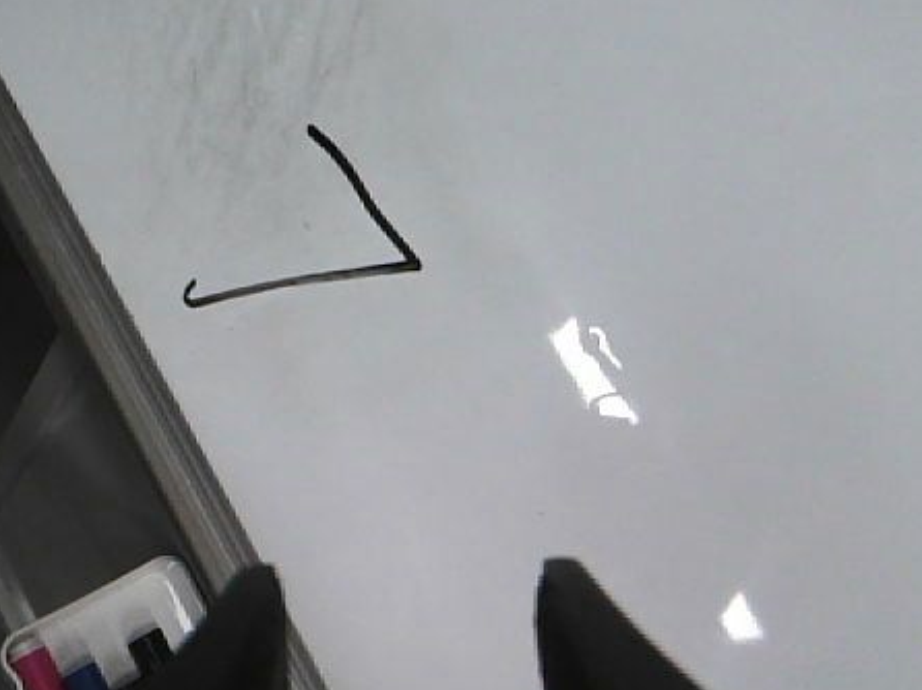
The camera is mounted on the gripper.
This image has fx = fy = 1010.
Operator: Which direction along each gripper axis, and how far, to get the fingertips on the whiteboard at (685, 133)? Use millimeters. Number only. Count left and up and forward as positive.
Robot: [-78, 29, 198]
